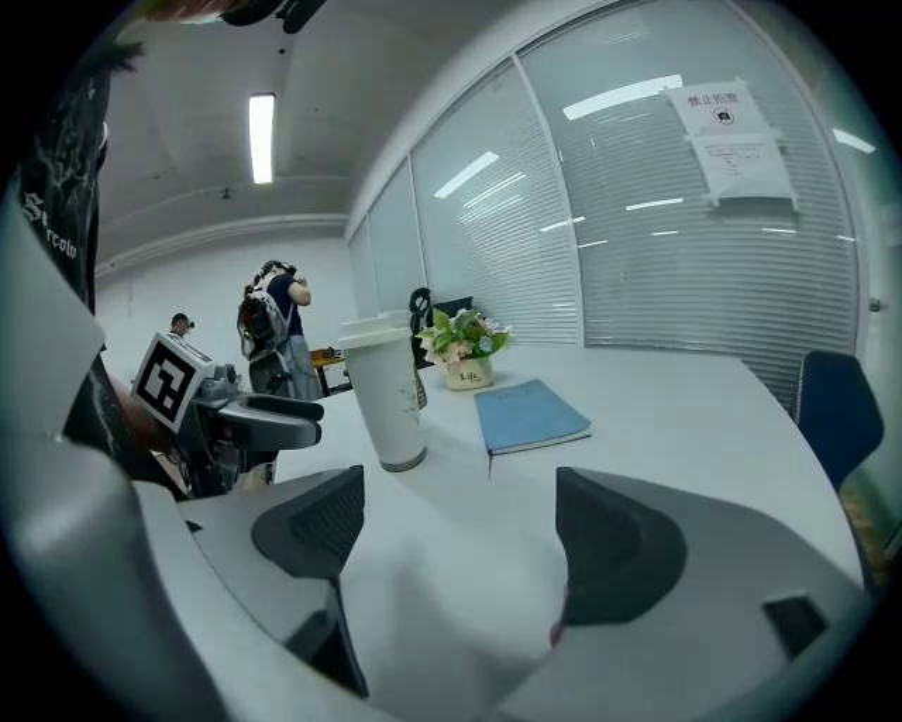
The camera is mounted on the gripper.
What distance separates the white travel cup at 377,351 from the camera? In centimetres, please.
22.0 cm
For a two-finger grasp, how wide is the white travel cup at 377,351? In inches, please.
2.7 in
